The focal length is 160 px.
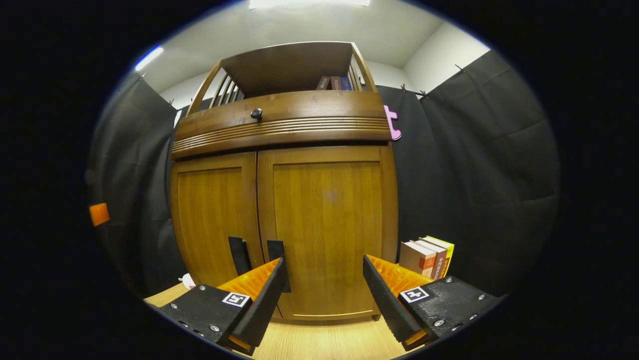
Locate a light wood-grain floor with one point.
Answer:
[319, 342]

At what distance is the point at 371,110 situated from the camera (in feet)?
1.04

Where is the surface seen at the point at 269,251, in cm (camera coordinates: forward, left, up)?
(27.1, 10.0, -14.9)

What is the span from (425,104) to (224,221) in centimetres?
156.2

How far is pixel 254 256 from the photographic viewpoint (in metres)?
0.29

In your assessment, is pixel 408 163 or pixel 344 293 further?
pixel 408 163

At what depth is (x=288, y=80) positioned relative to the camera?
673mm

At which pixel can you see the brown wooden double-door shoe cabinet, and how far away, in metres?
(284,200), 0.307 metres

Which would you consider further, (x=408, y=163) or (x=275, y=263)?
(x=408, y=163)

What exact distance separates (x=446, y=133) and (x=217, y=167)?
4.195 feet

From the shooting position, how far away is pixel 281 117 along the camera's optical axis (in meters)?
0.31

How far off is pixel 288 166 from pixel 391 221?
247 mm

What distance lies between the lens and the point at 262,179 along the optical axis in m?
0.31

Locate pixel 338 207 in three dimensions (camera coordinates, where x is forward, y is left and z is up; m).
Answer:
(0.305, -0.034, -0.053)

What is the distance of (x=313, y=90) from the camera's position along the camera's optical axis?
32.8cm

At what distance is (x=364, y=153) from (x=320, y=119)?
0.399ft

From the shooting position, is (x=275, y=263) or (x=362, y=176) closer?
(x=275, y=263)

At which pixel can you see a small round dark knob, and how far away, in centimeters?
[257, 114], 29.4 centimeters

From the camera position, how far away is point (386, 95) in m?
0.99

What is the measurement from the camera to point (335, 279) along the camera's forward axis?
29.3 cm
